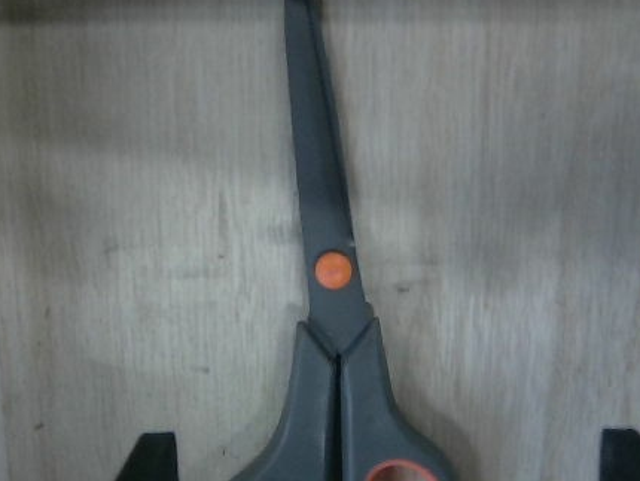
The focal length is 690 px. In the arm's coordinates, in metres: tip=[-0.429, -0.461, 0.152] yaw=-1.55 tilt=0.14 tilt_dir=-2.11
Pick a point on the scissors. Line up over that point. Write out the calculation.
Scissors: at (341, 434)
Going straight down, the gripper lands at: (363, 391)
Gap right in the picture ≈ -0.005 m
Gap up in the picture ≈ -0.013 m
Picture right, in the arm's axes = (cos(yaw), sin(yaw)) = (cos(-1.55), sin(-1.55)) = (0.021, -1.000)
Picture up, in the arm's axes = (-sin(yaw), cos(yaw)) = (1.000, 0.021)
Move = gap right × picture right + gap up × picture up = -0.005 × (0.021, -1.000) + (-0.013) × (1.000, 0.021) = (-0.013, 0.005) m
Target = tip + move = (-0.429, -0.461) + (-0.013, 0.005) = (-0.442, -0.456) m
Length of the move = √((-0.013)² + 0.005²) = 0.014 m
Lined up to begin with (within 0.02 m)? 0.014 < 0.02, so yes
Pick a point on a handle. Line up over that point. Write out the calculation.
Handle: at (380, 441)
Going straight down, the gripper lands at: (363, 391)
Gap right in the picture ≈ 0.005 m
Gap up in the picture ≈ -0.014 m
Picture right, in the arm's axes = (cos(yaw), sin(yaw)) = (cos(-1.55), sin(-1.55)) = (0.021, -1.000)
Picture up, in the arm's axes = (-sin(yaw), cos(yaw)) = (1.000, 0.021)
Move = gap right × picture right + gap up × picture up = 0.005 × (0.021, -1.000) + (-0.014) × (1.000, 0.021) = (-0.014, -0.005) m
Target = tip + move = (-0.429, -0.461) + (-0.014, -0.005) = (-0.443, -0.466) m
Length of the move = √((-0.014)² + (-0.005)²) = 0.015 m
Lined up to begin with (within 0.02 m)? 0.015 < 0.02, so yes
